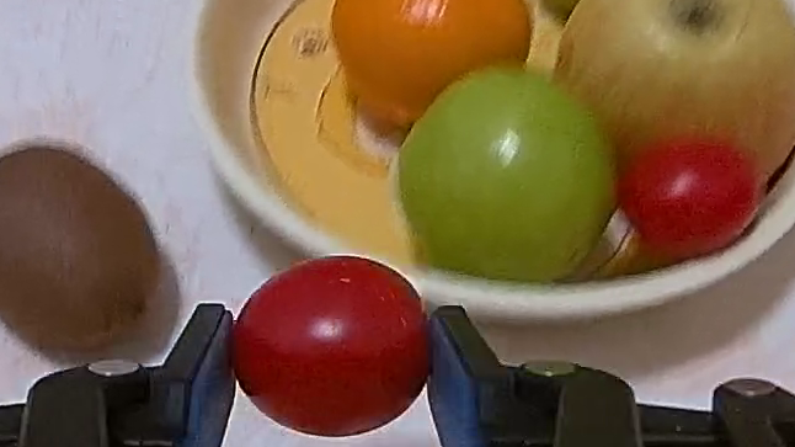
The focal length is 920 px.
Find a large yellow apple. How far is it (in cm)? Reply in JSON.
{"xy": [686, 47], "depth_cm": 21.9}
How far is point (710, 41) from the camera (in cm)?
21.8
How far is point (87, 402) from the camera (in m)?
0.09
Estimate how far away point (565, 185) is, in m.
0.20
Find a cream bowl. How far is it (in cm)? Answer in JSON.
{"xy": [230, 140], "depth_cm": 24.5}
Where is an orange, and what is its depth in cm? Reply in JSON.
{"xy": [426, 24], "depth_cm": 25.2}
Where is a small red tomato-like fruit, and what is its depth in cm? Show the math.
Pixel: (330, 344)
Opposite edges: (329, 257), (329, 437)
Size in pixels = 437 − 257 = 180 px
True size ≈ 2.8 cm
Distance from the camera = focal length × true size / size in pixels = 920 × 2.8 / 180 = 14.3 cm
